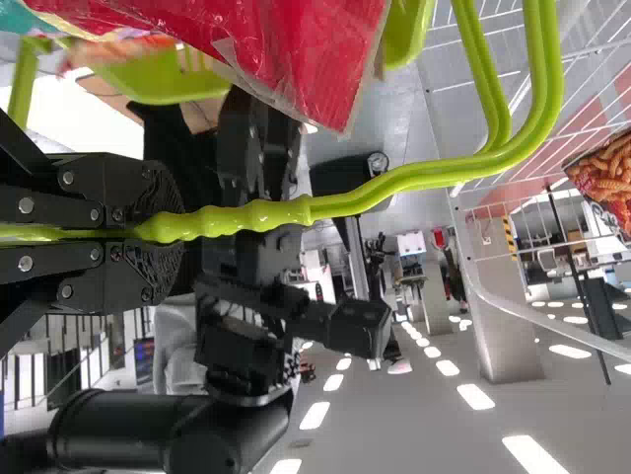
Input: need distance pixel (251, 265) to pixel (199, 358)
(in cm)
Output: Around 13.4 centimeters, point to point.
Input: Estimate, in the real 3D scene, the distance from pixel (303, 301) to pixel (196, 197). (in cm)
Output: They're about 144.2 centimeters apart.
Input: How far does pixel (461, 226) sit from pixel (148, 441)? (in cm)
Output: It's about 47.9 centimeters.
Input: Given 20 centimeters, is pixel (199, 358) nearer the camera than that?
Output: No
Input: distance from camera to pixel (186, 311)? (in cm)
Output: Maybe 179.3 centimeters.
Input: Pixel (461, 226) — depth? (in cm)
Output: I'd estimate 57.7 centimeters.
